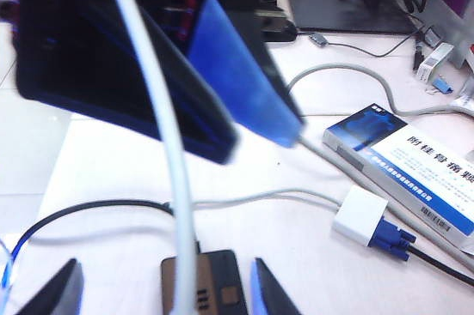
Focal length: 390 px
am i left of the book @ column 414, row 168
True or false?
True.
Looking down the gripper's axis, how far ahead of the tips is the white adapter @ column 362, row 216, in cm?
23.7 cm.
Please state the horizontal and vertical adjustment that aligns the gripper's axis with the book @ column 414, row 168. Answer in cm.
Right by 24.7 cm; down by 21.7 cm.
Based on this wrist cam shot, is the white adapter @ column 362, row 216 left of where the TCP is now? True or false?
False.
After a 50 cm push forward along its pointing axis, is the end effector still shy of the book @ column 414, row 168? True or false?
False.
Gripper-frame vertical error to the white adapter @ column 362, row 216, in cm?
Down by 23.5 cm.
